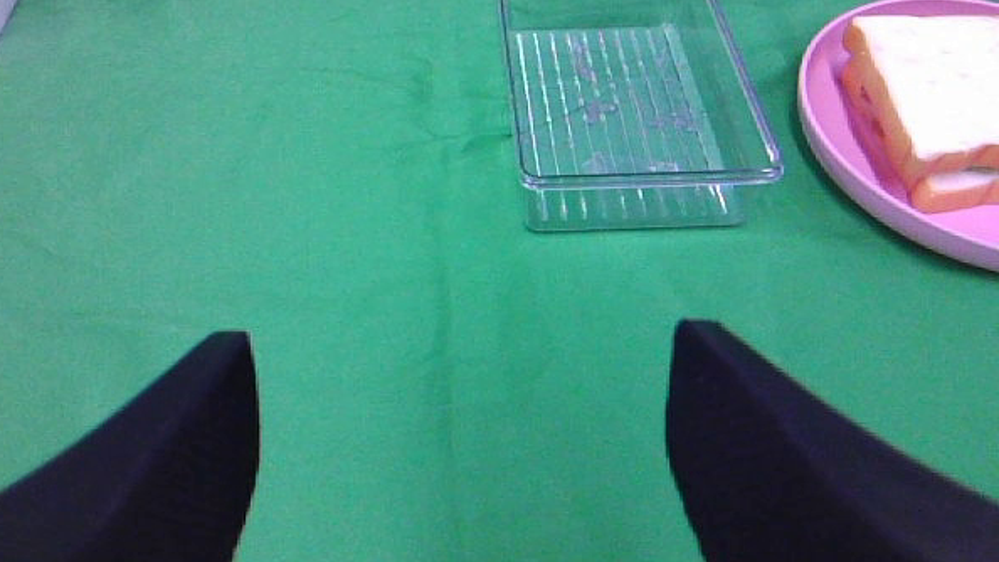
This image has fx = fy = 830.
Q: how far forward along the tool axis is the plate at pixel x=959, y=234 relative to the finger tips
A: 0.269 m
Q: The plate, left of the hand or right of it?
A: right
